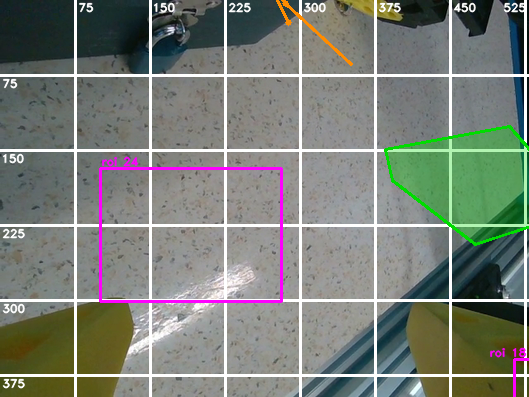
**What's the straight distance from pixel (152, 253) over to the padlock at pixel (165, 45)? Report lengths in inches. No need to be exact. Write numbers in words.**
Four inches

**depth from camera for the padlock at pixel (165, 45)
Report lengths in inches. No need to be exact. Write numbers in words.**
Six inches

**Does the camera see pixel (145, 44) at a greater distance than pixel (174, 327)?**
No

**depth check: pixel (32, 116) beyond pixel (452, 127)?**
No

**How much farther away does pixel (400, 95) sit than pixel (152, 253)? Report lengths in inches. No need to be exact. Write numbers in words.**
Five inches

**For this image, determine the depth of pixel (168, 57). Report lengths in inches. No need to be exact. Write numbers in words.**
Six inches

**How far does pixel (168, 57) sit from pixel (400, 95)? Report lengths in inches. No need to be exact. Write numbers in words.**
Ten inches

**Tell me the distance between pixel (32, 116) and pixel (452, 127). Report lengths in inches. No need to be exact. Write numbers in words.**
Sixteen inches

